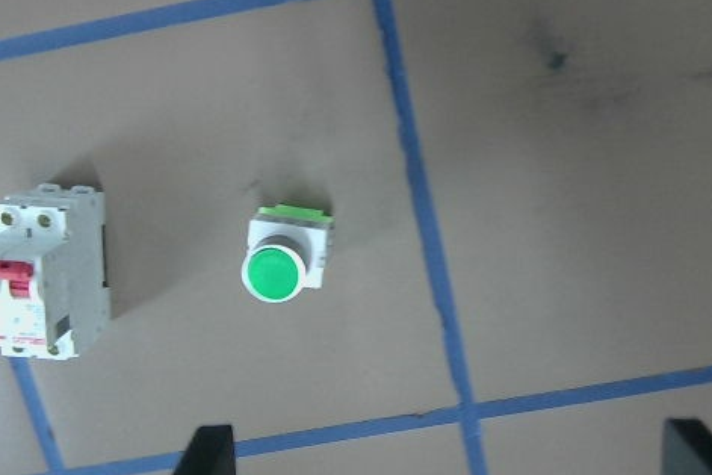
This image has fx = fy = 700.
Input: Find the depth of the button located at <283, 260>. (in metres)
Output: That's 0.305 metres.
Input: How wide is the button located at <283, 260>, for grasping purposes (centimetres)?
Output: Roughly 2.7 centimetres.
